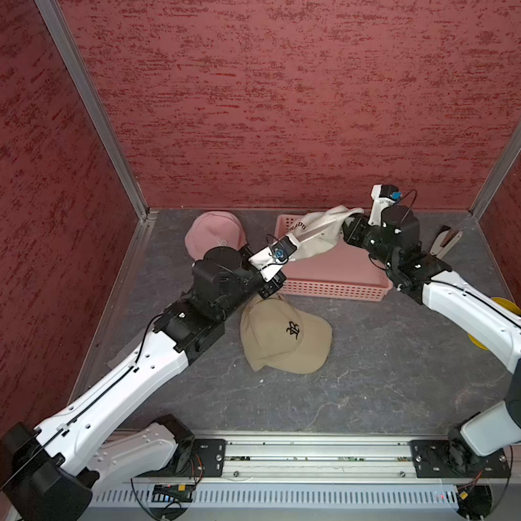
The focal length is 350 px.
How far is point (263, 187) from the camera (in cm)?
119.3
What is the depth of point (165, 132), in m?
1.031
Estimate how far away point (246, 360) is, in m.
0.876
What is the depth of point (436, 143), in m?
1.066
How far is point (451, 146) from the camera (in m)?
1.068
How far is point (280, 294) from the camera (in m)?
0.994
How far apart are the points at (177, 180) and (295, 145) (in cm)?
42.2
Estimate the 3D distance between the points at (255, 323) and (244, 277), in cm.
29.4
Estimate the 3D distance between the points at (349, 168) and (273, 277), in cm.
64.1
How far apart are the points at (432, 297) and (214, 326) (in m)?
0.357
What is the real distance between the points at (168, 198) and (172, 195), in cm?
2.7
